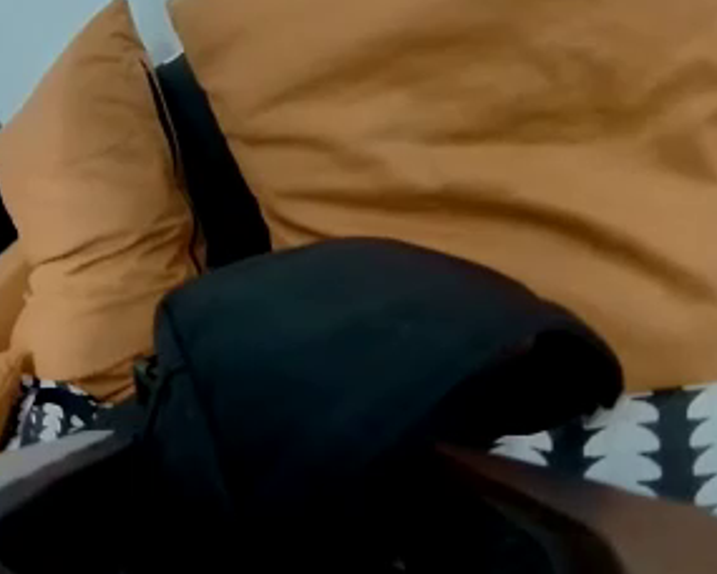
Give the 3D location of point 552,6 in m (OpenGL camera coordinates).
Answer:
(0.101, 0.131, -0.155)

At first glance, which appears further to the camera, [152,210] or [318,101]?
[152,210]

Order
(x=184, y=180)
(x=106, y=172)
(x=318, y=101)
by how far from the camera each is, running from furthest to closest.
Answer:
(x=184, y=180) > (x=106, y=172) > (x=318, y=101)

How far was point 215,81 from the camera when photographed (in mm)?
253

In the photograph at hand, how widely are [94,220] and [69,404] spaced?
0.719 feet

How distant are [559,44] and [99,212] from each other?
1.447 feet

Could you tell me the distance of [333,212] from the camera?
25.2cm

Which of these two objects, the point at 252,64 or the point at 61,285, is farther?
the point at 61,285

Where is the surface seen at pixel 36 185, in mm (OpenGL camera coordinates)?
(-415, 131, -371)

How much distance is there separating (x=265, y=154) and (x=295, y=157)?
30 mm

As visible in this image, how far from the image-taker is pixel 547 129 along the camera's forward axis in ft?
0.617

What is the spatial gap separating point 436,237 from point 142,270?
0.315 meters

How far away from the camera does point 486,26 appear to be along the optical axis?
0.554 ft

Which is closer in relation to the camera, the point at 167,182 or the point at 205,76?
the point at 205,76

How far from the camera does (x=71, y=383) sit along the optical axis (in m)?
0.361

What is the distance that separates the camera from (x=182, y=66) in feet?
1.207

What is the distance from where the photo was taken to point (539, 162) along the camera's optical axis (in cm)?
19.6

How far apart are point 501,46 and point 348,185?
117 mm

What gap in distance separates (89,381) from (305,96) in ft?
1.233

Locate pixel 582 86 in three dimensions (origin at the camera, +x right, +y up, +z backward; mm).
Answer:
(118, 97, -173)

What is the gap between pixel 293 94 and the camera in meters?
0.224

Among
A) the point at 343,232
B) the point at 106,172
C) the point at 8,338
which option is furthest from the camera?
the point at 8,338

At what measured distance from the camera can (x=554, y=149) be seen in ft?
0.630
